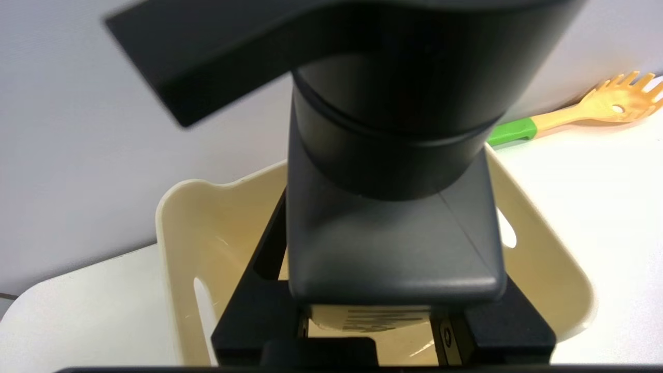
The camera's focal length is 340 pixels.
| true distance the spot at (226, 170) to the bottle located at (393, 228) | 16.9 cm. |
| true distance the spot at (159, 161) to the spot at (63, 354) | 15.5 cm. |
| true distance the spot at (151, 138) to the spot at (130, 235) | 10.7 cm. |
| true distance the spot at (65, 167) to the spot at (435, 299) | 19.3 cm. |
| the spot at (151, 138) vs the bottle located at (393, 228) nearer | The bottle located at (393, 228). |
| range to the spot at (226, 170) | 21.6 cm. |
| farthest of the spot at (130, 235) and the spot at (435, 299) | The spot at (130, 235). |
